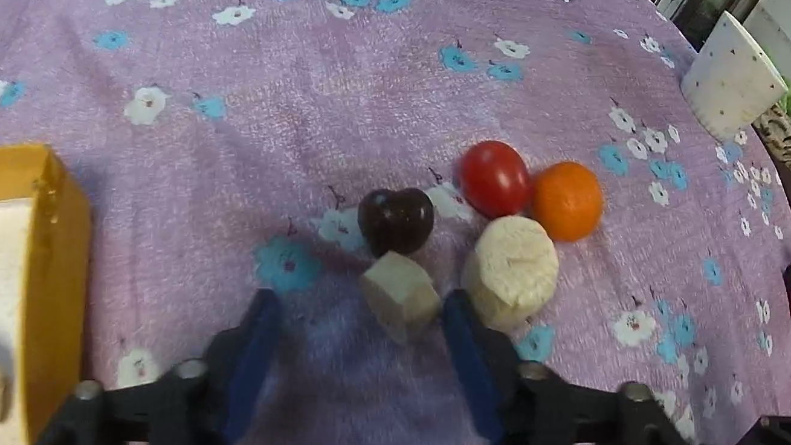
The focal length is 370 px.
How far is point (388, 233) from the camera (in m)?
0.127
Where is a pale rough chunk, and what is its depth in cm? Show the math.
Location: (403, 301)
Opposite edges: (375, 263), (425, 325)
Size in pixels = sqrt((425 - 375)^2 + (325 - 263)^2) = 80 px
Real size ≈ 2.5 cm
Distance = focal length * real size / size in pixels = 370 * 2.5 / 80 = 11.6 cm
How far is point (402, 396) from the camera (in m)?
0.115
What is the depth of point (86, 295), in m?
0.115
